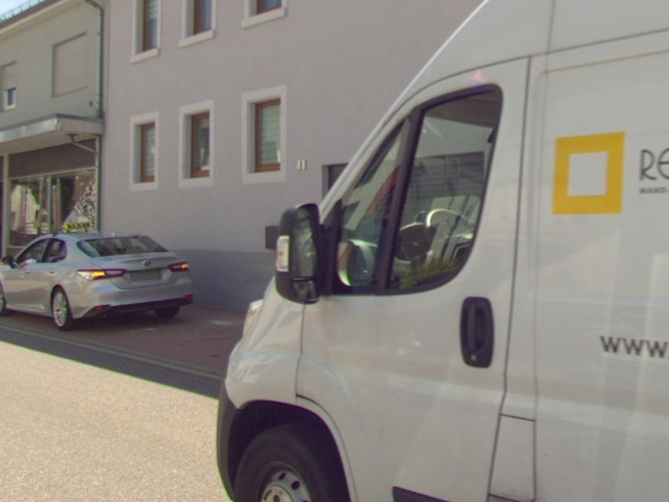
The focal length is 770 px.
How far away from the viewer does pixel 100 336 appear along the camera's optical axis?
38.4 feet

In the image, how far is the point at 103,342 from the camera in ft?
37.0

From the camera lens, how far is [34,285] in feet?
42.4

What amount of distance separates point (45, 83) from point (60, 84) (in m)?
0.80

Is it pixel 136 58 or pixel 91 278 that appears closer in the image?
pixel 91 278

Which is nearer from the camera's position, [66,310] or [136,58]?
[66,310]

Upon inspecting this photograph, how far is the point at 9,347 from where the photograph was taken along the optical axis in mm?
11038

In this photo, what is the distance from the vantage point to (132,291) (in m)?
12.0

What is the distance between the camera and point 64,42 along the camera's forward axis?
1956cm

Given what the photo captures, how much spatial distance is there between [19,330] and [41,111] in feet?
30.8

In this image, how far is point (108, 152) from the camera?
17752 mm

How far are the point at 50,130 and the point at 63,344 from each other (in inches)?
301

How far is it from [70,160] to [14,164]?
3.74 m

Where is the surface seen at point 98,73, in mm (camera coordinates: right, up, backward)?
(-5197, 3905, -18022)

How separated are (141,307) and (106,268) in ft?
2.55

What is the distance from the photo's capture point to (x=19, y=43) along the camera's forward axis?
21.8 meters

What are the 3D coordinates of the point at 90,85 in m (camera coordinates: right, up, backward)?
(-5.53, 3.74, -18.52)

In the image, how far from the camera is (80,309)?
11729 mm

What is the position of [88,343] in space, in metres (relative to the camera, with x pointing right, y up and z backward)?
(-3.33, -1.21, -11.31)

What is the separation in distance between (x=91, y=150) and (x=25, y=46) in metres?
4.94
